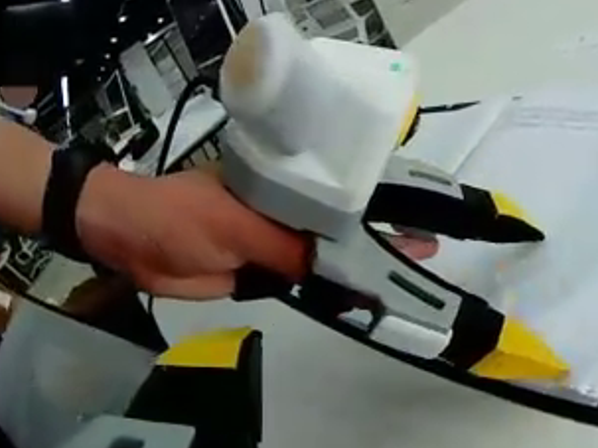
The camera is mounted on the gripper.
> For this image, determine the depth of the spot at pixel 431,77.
about 61.2 centimetres
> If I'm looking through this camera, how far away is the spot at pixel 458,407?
about 20.2 centimetres
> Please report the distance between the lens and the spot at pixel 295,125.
about 14.0 centimetres
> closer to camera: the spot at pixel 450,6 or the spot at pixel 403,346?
the spot at pixel 403,346
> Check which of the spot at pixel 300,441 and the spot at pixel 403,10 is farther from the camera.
the spot at pixel 403,10
